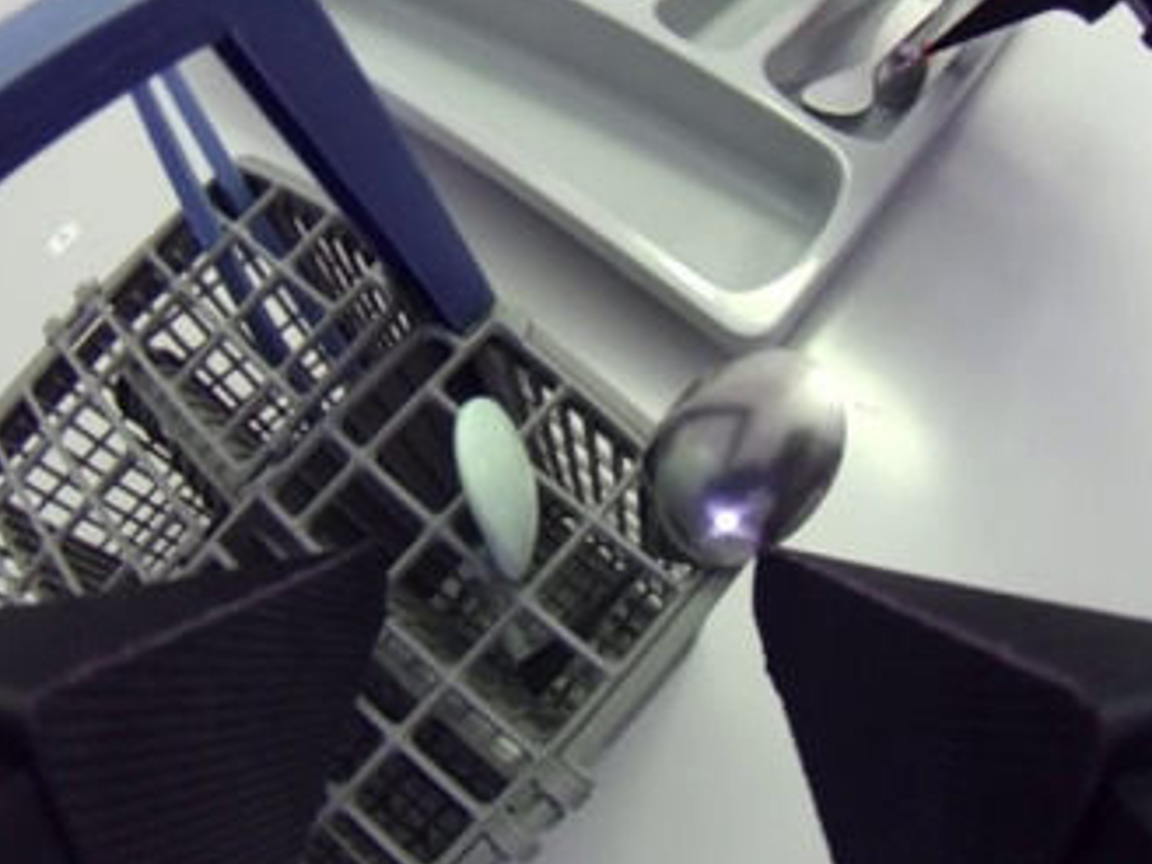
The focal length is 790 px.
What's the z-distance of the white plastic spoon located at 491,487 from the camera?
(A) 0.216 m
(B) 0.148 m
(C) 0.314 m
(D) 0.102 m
(D) 0.102 m
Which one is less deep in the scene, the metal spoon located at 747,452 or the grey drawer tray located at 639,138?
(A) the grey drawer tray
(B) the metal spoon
(B) the metal spoon
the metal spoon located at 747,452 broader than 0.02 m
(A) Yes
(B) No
(A) Yes
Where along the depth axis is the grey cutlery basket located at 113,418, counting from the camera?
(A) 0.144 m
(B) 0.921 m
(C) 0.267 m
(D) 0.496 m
(A) 0.144 m
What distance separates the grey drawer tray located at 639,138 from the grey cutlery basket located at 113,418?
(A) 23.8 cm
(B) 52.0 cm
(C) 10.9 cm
(A) 23.8 cm
